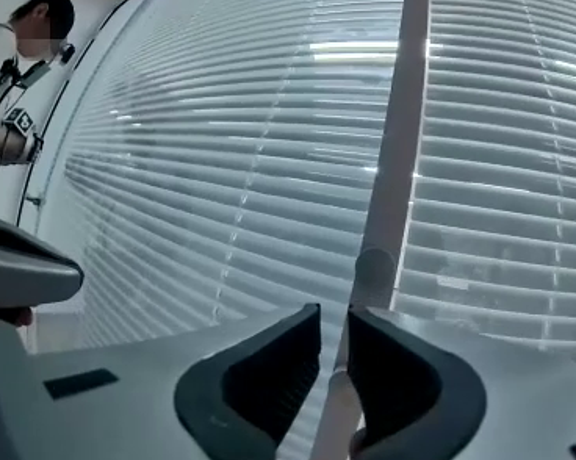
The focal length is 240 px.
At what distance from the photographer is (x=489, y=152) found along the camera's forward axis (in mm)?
149

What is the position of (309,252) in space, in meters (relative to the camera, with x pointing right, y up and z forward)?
(0.019, -0.021, 0.221)

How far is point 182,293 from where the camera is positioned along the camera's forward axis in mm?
287

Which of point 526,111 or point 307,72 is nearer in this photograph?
point 526,111

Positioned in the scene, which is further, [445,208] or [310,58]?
[310,58]

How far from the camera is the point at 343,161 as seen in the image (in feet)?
0.711

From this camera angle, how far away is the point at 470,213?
0.507ft

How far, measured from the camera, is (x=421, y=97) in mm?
183

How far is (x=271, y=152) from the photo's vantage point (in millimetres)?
258

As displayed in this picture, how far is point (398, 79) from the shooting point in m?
0.198

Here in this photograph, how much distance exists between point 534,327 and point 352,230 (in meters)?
0.172

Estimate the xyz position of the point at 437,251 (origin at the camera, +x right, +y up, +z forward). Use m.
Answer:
(0.116, -0.020, 0.164)

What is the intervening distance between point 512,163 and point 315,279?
20.3cm

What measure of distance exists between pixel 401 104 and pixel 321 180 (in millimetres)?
113

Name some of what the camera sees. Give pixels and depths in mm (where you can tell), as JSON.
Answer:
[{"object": "grey post", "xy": [404, 53], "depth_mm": 196}, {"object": "small round knob", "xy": [371, 265]}]

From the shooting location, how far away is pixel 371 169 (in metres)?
0.202

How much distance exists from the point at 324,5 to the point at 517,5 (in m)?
0.282

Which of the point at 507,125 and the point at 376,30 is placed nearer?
the point at 507,125
